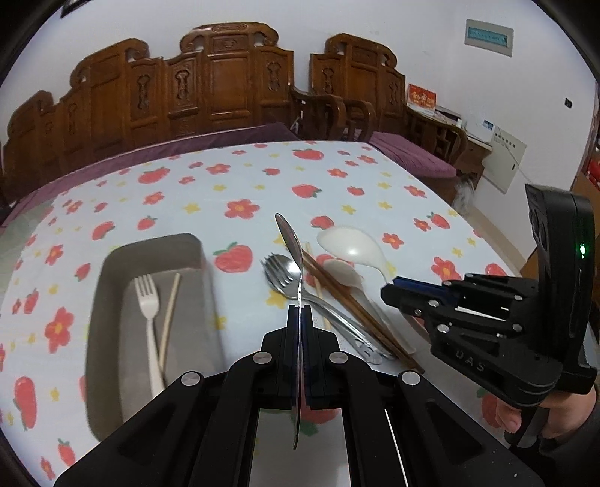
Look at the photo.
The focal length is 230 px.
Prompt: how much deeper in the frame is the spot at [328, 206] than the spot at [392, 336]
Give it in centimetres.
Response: 16.4 centimetres.

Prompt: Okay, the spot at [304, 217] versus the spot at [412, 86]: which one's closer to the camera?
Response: The spot at [304, 217].

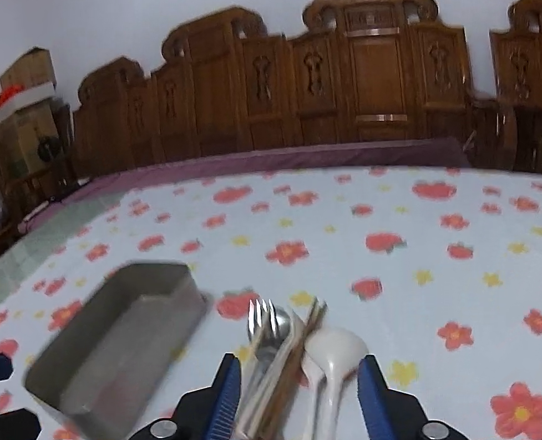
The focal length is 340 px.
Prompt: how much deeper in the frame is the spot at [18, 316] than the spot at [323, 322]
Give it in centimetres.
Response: 14.2 centimetres.

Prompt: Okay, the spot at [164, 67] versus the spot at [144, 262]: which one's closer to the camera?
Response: The spot at [144, 262].

